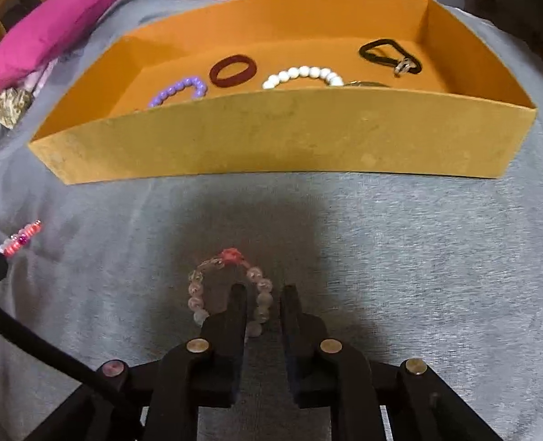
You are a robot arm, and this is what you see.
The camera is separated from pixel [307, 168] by 164 mm.
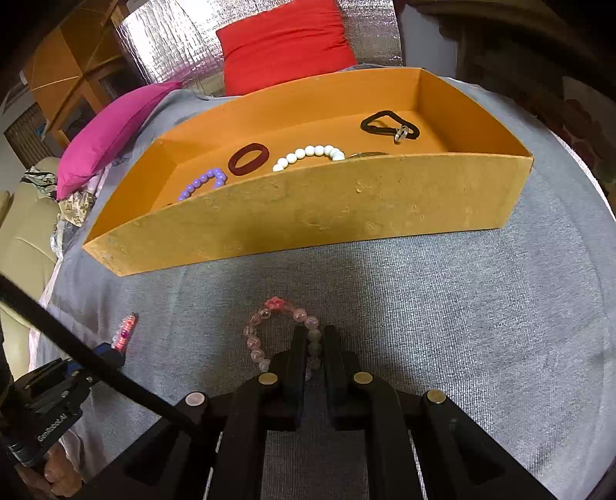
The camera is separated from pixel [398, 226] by 132 mm.
